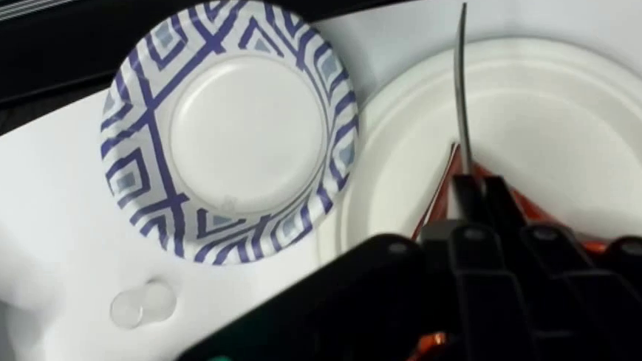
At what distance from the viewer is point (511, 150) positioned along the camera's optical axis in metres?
0.31

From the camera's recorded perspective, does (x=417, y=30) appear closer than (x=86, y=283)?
Yes

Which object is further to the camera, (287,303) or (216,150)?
(216,150)

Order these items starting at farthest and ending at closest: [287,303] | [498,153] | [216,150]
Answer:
1. [216,150]
2. [498,153]
3. [287,303]

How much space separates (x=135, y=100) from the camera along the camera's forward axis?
0.34m

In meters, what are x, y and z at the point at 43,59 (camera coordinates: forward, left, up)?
(0.382, 0.185, 0.082)

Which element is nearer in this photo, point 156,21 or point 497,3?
point 497,3

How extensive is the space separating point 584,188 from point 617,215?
0.02 m

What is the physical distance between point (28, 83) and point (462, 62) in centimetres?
28.8

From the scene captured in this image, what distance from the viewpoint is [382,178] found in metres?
0.32

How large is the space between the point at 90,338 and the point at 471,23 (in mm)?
309

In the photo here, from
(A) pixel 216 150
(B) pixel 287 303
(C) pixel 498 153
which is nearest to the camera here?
(B) pixel 287 303

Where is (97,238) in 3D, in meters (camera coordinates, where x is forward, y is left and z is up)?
(0.368, 0.142, -0.036)

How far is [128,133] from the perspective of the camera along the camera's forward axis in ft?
1.09

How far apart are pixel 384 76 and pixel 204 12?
4.42 inches

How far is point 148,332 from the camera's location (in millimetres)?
356

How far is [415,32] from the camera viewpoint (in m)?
0.33

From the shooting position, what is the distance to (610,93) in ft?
0.94

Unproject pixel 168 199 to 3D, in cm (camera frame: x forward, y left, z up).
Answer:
(33.7, 9.1, -1.1)

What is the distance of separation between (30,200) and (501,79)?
31.2cm

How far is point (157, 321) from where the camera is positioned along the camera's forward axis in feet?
1.15

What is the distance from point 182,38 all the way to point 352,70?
0.337 feet

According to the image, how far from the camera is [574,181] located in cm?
30.0
